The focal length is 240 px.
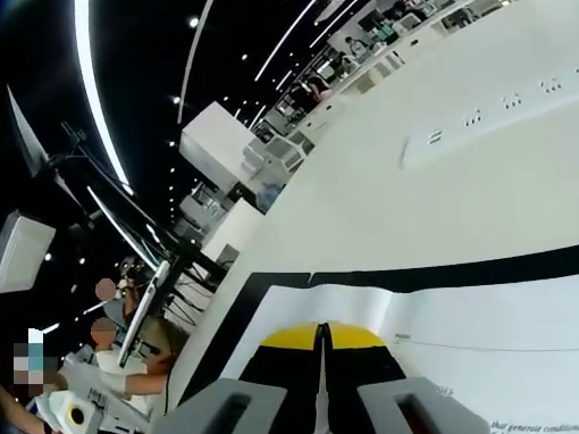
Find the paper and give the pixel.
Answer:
(513, 362)

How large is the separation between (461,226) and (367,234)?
83mm

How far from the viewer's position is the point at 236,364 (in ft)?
0.671

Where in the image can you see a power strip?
(513, 113)

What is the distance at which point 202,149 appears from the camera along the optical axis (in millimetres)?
4150

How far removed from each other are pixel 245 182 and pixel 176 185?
196.4 centimetres

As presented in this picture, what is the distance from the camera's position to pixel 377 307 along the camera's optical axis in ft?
0.352

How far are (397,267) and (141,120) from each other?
421.6cm

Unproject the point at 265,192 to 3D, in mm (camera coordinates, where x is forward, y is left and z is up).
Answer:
(4119, 424, 420)

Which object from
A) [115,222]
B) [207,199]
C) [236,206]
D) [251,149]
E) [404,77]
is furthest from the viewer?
[207,199]

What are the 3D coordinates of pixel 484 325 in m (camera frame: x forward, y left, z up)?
(0.055, -0.065, -0.037)

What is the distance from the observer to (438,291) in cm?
8.1

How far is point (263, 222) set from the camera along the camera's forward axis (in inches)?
22.31

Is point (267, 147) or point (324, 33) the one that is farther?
point (324, 33)

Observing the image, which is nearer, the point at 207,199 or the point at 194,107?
the point at 194,107

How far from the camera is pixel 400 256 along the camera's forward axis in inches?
5.32

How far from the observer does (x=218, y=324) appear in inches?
13.46

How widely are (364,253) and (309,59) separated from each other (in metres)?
5.867

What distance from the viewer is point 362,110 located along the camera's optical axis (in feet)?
1.797
